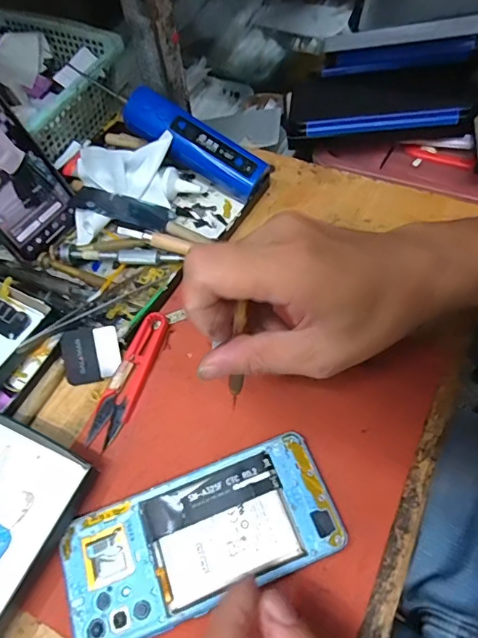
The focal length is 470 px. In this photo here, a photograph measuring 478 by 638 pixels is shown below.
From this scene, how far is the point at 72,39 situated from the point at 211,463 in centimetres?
42.5

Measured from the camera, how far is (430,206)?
0.395 m

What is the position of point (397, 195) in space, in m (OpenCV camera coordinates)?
(0.137, -0.107, 0.405)

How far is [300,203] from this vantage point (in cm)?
41.3

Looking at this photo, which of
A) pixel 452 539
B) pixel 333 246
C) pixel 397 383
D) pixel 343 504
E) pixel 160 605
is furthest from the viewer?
pixel 452 539

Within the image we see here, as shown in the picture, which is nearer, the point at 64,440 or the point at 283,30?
the point at 64,440

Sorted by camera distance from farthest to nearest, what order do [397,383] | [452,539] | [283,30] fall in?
[283,30]
[452,539]
[397,383]

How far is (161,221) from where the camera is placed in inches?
15.52

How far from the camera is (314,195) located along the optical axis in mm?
416

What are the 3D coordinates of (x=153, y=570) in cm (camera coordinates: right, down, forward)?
(-4.8, 14.0, 26.1)

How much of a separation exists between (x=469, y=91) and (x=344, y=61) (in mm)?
130

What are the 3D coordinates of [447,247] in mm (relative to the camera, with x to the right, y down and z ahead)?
(109, -37, 244)

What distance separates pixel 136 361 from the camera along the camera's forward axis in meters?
0.328

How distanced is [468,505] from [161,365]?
30.9cm

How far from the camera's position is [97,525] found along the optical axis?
27.4cm

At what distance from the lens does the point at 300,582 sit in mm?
256

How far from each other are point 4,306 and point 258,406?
207 mm

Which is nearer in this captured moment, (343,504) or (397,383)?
(343,504)

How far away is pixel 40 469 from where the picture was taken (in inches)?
11.35

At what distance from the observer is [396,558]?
0.264 metres

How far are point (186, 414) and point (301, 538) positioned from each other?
0.106 m

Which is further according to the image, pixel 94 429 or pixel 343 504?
pixel 94 429

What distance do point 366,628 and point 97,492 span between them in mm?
171
